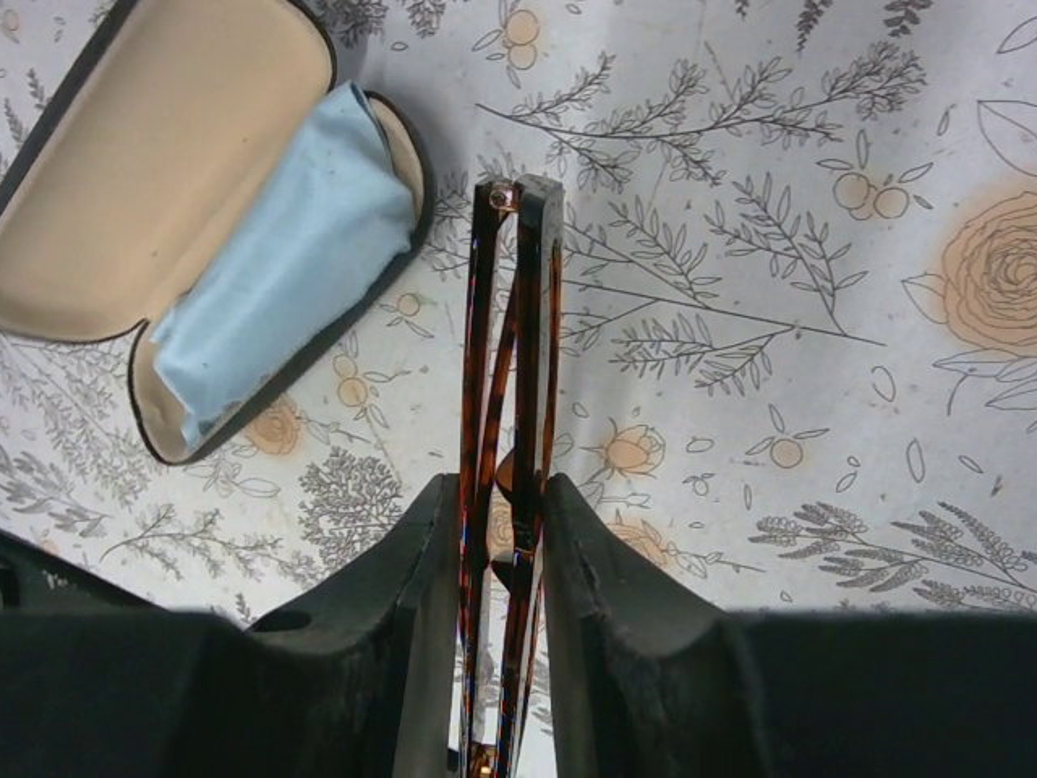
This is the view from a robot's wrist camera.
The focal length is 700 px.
Question: Before I pick it up, is the light-blue cloth seen at <274, 268> wider than 10 centimeters? Answer yes or no.
Answer: no

Question: Where along the depth axis is the light-blue cloth seen at <274, 268>, counting from the camera? Answer in centimetres.
Answer: Roughly 23.2 centimeters from the viewpoint.

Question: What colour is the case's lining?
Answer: The lining of the case is beige.

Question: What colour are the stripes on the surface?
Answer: No stripes; it has a floral pattern.

Question: What's the camera's distance to the case seen at <136, 179>? Answer in centimetres.
Answer: It's about 23.6 centimeters away.

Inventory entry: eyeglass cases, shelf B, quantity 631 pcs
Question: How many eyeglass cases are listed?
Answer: 631 pcs

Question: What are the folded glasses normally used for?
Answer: They are worn over the eyes, usually to help someone see better.

